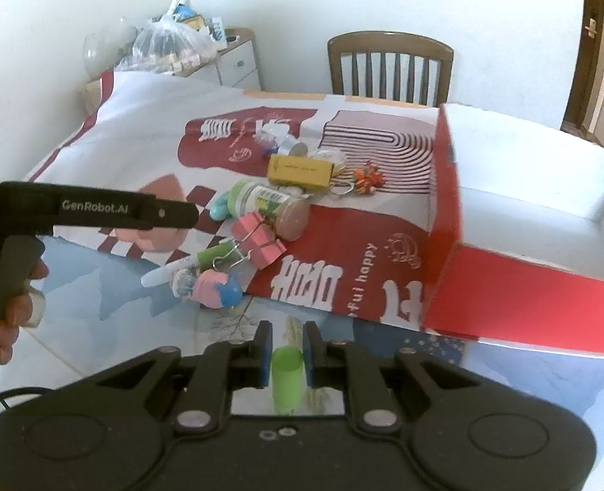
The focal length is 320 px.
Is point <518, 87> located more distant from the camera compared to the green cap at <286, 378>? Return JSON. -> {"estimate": true}
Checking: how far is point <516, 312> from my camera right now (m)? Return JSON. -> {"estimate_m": 0.191}
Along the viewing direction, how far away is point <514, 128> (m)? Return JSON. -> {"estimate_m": 0.277}
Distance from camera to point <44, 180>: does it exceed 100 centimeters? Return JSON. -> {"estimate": false}
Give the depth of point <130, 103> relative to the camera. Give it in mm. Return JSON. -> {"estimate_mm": 672}
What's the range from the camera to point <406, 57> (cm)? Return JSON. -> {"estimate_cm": 96.6}
